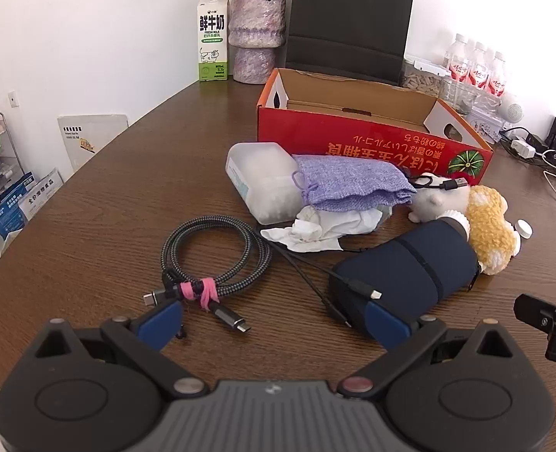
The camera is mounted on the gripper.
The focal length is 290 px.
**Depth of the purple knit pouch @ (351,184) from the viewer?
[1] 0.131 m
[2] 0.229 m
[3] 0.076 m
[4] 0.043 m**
2

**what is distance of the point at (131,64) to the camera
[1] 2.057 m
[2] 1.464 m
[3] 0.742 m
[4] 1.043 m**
3

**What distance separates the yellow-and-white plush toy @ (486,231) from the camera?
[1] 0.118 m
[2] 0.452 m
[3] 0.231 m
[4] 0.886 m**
3

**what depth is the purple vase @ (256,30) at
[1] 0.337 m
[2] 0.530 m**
2

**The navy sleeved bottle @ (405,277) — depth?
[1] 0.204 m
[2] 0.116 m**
1

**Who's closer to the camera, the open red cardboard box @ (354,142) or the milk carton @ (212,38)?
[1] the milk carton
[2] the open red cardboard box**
2

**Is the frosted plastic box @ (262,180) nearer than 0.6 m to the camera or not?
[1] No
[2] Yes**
2

